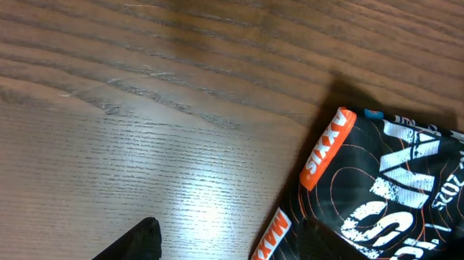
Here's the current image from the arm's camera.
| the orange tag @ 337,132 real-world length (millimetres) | 61 |
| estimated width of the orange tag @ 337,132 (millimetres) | 14 |
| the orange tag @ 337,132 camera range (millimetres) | 173 |
